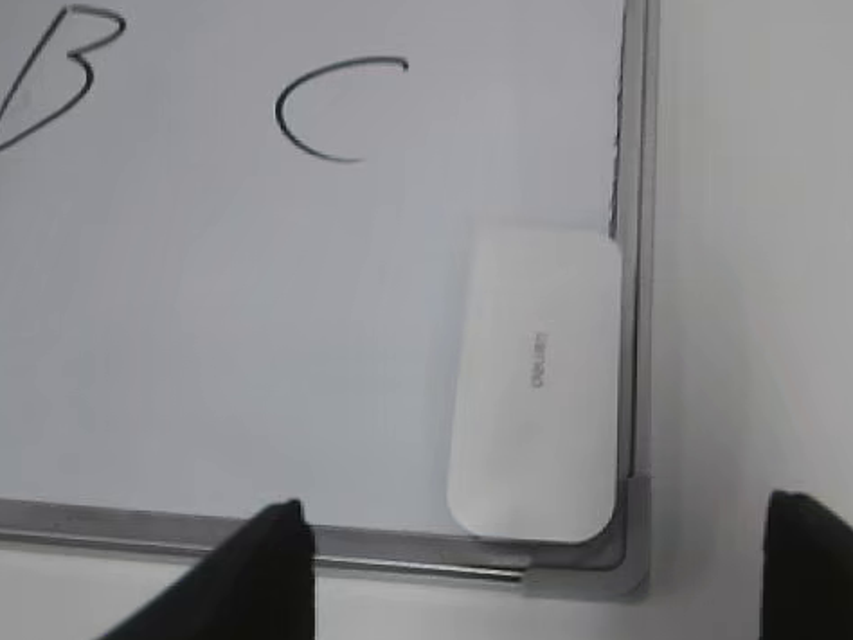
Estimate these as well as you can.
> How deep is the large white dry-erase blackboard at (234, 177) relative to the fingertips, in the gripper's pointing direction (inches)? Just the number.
12.2
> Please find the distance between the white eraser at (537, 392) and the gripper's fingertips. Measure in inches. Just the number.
8.1
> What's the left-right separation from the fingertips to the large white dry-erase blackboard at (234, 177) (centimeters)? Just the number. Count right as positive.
-13.1
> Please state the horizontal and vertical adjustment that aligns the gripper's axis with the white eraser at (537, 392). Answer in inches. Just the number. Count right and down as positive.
0.2, 2.7
